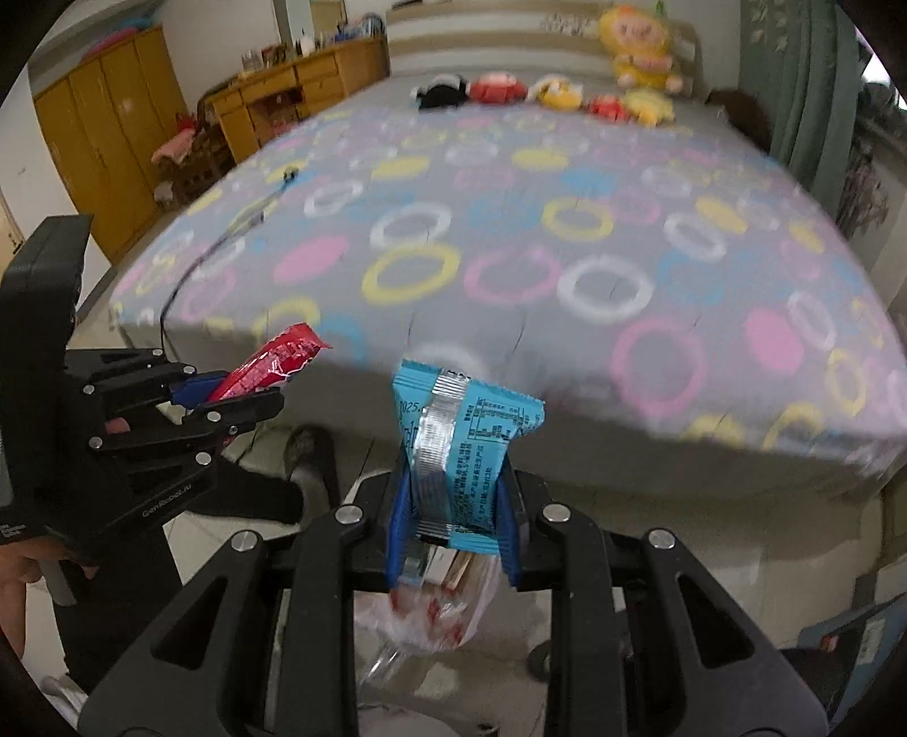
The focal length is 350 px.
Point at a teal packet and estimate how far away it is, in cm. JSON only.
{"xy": [458, 423], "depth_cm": 10.4}
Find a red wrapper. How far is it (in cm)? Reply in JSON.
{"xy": [282, 356], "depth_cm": 17.0}
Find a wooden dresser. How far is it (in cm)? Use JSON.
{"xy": [326, 77], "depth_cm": 131.7}
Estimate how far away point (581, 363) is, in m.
0.295
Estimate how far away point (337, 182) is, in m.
0.589
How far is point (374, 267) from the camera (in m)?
0.397
